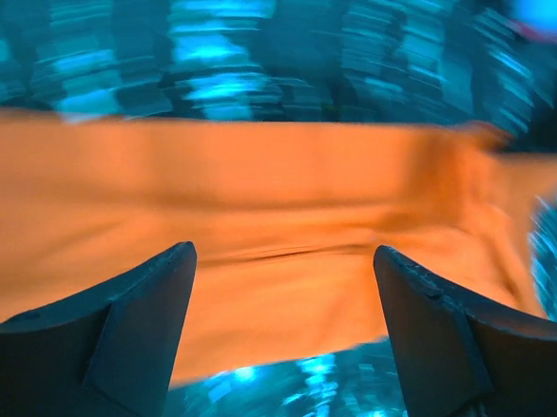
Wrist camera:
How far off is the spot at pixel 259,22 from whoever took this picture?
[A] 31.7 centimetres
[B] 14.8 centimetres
A
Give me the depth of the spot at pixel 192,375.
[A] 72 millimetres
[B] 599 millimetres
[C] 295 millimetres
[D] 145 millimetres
C
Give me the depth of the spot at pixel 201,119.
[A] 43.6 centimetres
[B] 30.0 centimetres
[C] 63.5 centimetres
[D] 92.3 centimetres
B
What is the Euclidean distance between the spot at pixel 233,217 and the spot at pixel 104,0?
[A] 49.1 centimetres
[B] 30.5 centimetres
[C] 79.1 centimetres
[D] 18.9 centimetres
D
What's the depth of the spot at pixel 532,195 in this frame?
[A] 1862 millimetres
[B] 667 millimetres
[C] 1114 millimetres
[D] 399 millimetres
D
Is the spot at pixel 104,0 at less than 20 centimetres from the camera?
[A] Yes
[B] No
B
